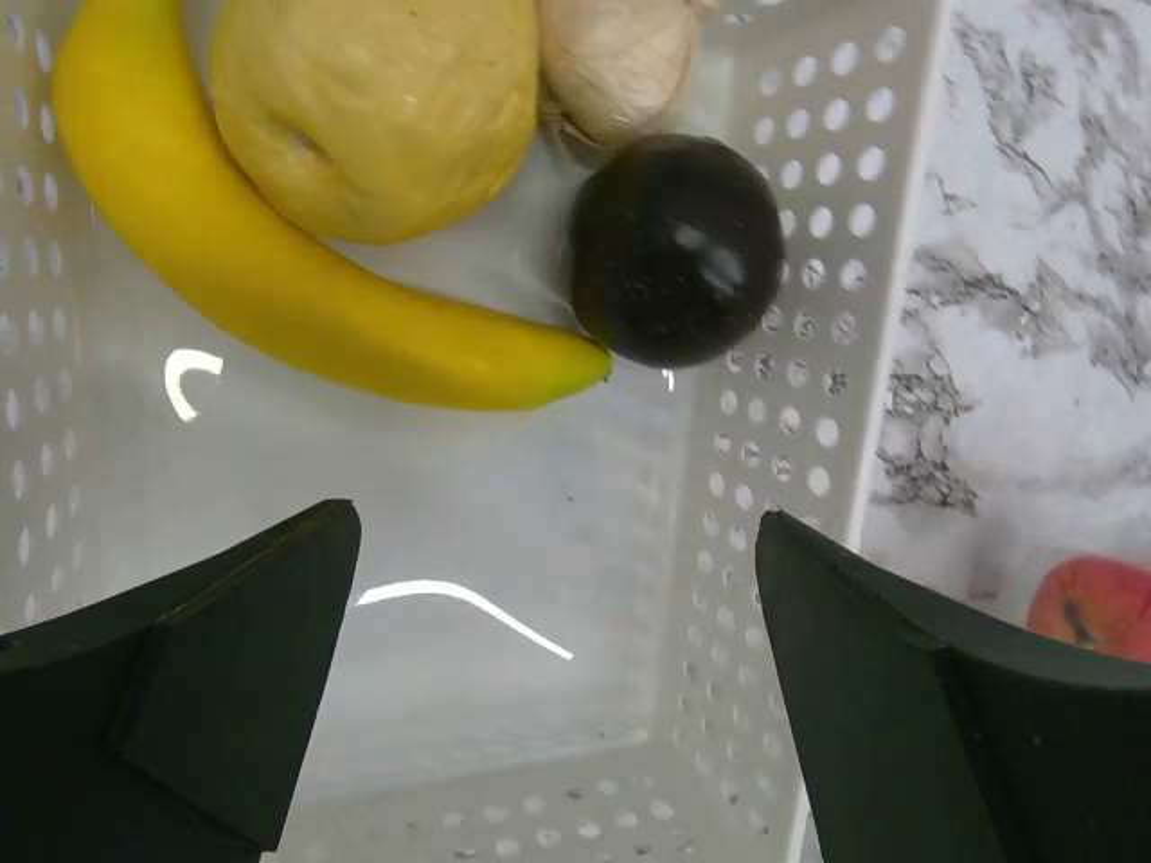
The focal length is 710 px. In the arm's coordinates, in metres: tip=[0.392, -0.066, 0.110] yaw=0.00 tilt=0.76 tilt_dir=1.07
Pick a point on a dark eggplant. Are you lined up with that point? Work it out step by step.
Dark eggplant: pixel (673, 225)
Going straight down, the gripper lands at: (443, 440)
Error right in the picture ≈ 0.047 m
Error up in the picture ≈ 0.065 m
Picture right, in the arm's axes = (cos(yaw), sin(yaw)) = (cos(0.00), sin(0.00)) = (1.000, 0.000)
Picture up, in the arm's axes = (-sin(yaw), cos(yaw)) = (0.000, 1.000)
Move = error right × picture right + error up × picture up = 0.047 × (1.000, 0.000) + 0.065 × (0.000, 1.000) = (0.047, 0.065) m
New position = tip + move = (0.392, -0.066) + (0.047, 0.065) = (0.439, -0.001) m
Length of the move = √(0.047² + 0.065²) = 0.080 m
Lined up (within 0.02 m)? 0.080 ≥ 0.02, so no
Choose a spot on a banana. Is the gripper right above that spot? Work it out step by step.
Banana: pixel (150, 157)
Going straight down, the gripper lands at: (443, 440)
Error right in the picture ≈ -0.070 m
Error up in the picture ≈ 0.078 m
Picture right, in the arm's axes = (cos(yaw), sin(yaw)) = (cos(0.00), sin(0.00)) = (1.000, 0.000)
Picture up, in the arm's axes = (-sin(yaw), cos(yaw)) = (0.000, 1.000)
Move = error right × picture right + error up × picture up = -0.070 × (1.000, 0.000) + 0.078 × (0.000, 1.000) = (-0.070, 0.078) m
New position = tip + move = (0.392, -0.066) + (-0.070, 0.078) = (0.322, 0.012) m
Length of the move = √((-0.070)² + 0.078²) = 0.105 m
Lined up (within 0.02 m)? 0.105 ≥ 0.02, so no
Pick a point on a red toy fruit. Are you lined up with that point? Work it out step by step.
Red toy fruit: pixel (1092, 601)
Going straight down, the gripper lands at: (443, 440)
Error right in the picture ≈ 0.246 m
Error up in the picture ≈ -0.076 m
Picture right, in the arm's axes = (cos(yaw), sin(yaw)) = (cos(0.00), sin(0.00)) = (1.000, 0.000)
Picture up, in the arm's axes = (-sin(yaw), cos(yaw)) = (0.000, 1.000)
Move = error right × picture right + error up × picture up = 0.246 × (1.000, 0.000) + (-0.076) × (0.000, 1.000) = (0.246, -0.076) m
New position = tip + move = (0.392, -0.066) + (0.246, -0.076) = (0.638, -0.142) m
Length of the move = √(0.246² + (-0.076)²) = 0.257 m
Lined up (within 0.02 m)? 0.257 ≥ 0.02, so no
